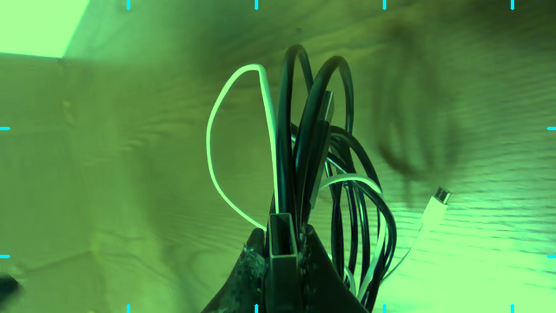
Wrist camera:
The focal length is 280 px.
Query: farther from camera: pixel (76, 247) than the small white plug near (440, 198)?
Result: yes
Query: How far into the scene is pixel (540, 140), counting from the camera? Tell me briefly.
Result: From the viewpoint of this photo, pixel (540, 140) is 0.154 m away.
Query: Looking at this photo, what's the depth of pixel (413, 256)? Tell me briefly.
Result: The estimated depth of pixel (413, 256) from the camera is 0.211 m.
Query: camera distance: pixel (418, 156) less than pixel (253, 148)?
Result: yes
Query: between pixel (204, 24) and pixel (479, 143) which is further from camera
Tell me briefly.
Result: For pixel (204, 24) versus pixel (479, 143), the deeper object is pixel (204, 24).
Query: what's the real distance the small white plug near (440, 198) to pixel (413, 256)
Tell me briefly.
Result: distance from the small white plug near (440, 198) to pixel (413, 256) is roughly 0.051 m
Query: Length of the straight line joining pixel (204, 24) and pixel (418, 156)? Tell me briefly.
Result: Between pixel (204, 24) and pixel (418, 156), the distance is 0.286 m.
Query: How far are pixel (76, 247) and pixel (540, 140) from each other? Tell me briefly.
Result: Pixel (76, 247) and pixel (540, 140) sit about 1.062 m from each other.
